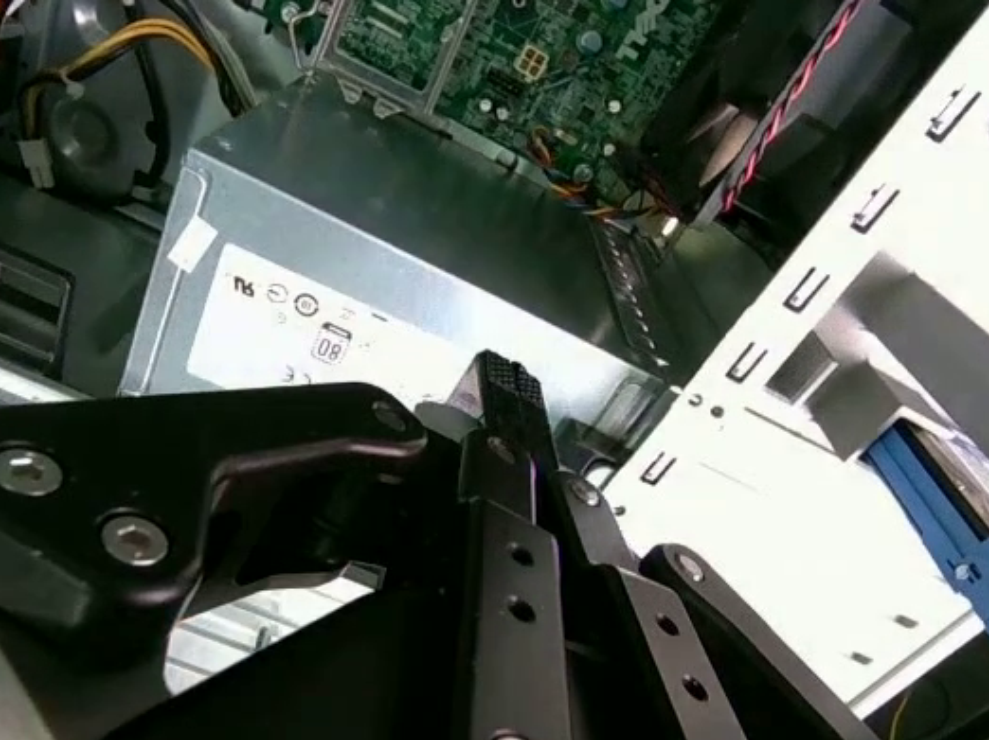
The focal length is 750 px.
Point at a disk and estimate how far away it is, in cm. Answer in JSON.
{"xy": [965, 540], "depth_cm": 28.7}
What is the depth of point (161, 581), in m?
0.069
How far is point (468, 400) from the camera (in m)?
0.152
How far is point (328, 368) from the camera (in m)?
0.213
